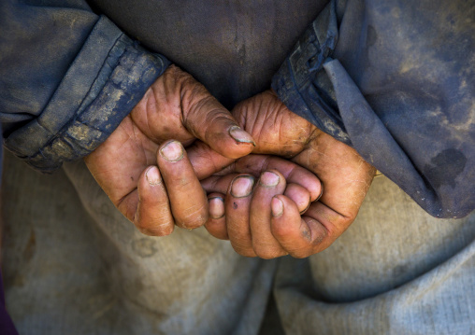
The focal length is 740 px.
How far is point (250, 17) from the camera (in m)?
0.560
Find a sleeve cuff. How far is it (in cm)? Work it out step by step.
Position in the image: (89, 99)
Opposite edges: (29, 164), (137, 45)
Size in pixels = sqrt((137 - 29)^2 + (164 - 45)^2) = 161 px
Actual size: about 12.0 cm
Depth = focal length * actual size / size in pixels = 740 * 12.0 / 161 = 55.2 cm
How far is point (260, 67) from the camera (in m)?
0.588
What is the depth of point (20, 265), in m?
0.755
